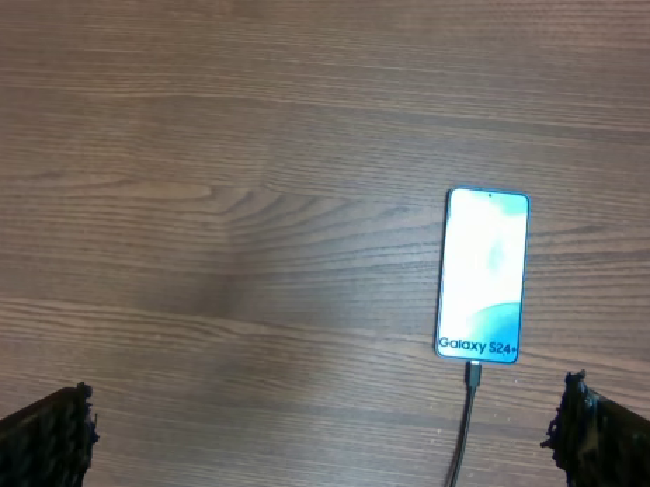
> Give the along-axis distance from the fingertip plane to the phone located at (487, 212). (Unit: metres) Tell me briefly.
Around 0.326 metres forward.
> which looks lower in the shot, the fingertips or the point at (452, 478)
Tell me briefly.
The point at (452, 478) is lower in the shot.
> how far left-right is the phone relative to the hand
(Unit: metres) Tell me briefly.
Probably 0.164 metres right.
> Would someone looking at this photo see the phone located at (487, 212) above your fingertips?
Yes.
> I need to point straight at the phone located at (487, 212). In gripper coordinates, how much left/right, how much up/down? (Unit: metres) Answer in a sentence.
It's 0.164 metres right and 0.079 metres down in the gripper's frame.
